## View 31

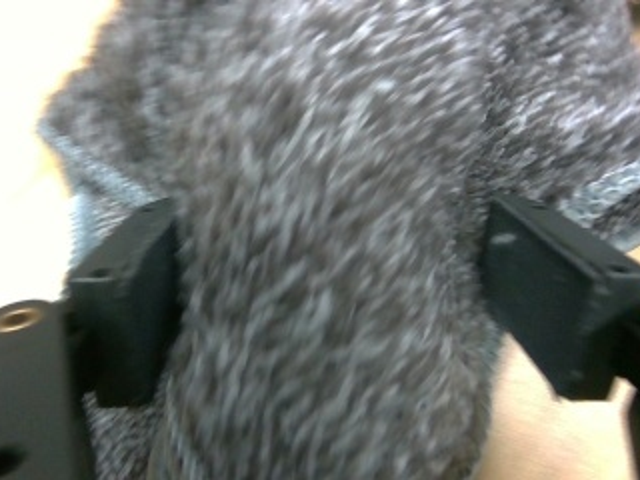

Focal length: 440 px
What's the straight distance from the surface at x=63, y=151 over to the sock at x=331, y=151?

It's about 0.097 meters.

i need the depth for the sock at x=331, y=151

Close to 0.087 meters.

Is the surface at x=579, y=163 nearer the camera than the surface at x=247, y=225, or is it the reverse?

The nearer one is the surface at x=247, y=225.

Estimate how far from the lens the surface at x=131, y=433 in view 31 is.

Maybe 0.092 meters.

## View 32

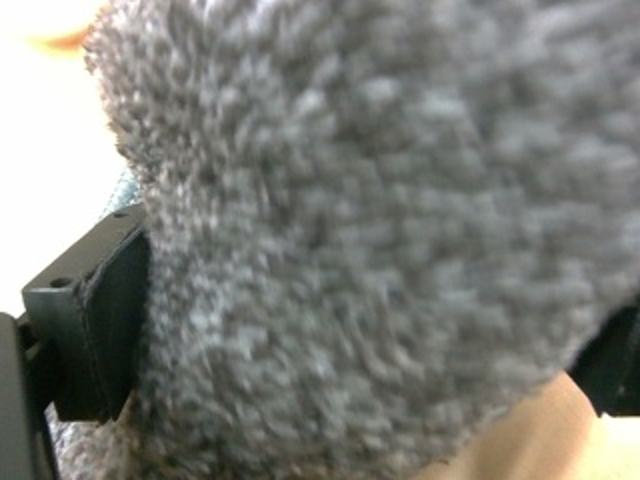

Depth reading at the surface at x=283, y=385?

About 0.069 meters.

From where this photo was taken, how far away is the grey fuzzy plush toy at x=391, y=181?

Looks like 0.054 meters.

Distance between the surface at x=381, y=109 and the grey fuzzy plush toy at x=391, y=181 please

Roughly 0.009 meters.

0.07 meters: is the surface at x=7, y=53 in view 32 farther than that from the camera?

yes

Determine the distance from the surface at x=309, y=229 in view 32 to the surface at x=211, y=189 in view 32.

Straight line: 0.018 meters.

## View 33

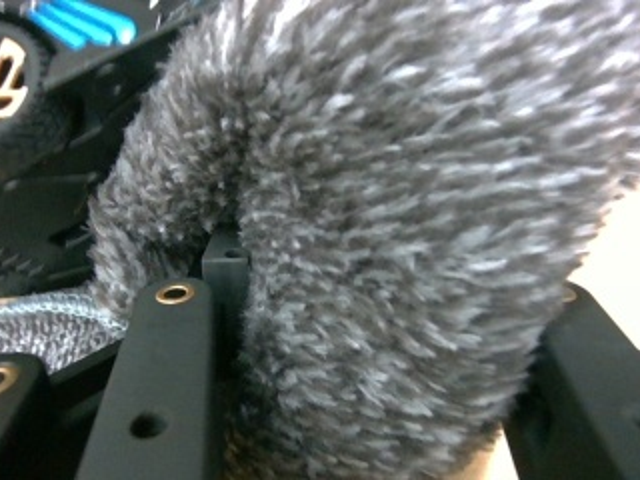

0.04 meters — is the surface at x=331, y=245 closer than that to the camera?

no

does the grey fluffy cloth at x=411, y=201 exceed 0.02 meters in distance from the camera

yes

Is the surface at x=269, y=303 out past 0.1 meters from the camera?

no

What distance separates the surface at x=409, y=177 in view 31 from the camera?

That's 0.089 meters.

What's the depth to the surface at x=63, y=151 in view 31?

The camera is 0.135 meters from the surface at x=63, y=151 in view 31.

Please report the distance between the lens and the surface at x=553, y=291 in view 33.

Its depth is about 0.061 meters.

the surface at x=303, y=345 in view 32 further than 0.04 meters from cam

yes

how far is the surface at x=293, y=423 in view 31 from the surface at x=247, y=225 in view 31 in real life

Somewhere around 0.039 meters.

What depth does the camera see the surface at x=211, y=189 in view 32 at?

0.068 meters from the camera.

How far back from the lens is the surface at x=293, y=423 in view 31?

Its depth is about 0.081 meters.

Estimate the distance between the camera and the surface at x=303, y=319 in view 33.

Around 0.071 meters.

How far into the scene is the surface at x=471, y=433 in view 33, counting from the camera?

Maybe 0.068 meters.

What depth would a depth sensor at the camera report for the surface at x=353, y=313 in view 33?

0.068 meters.

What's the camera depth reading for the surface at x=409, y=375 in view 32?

0.061 meters, roughly.

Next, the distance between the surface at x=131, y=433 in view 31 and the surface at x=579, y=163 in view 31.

It comes to 0.121 meters.

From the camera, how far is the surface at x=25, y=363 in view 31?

It's 0.061 meters away.

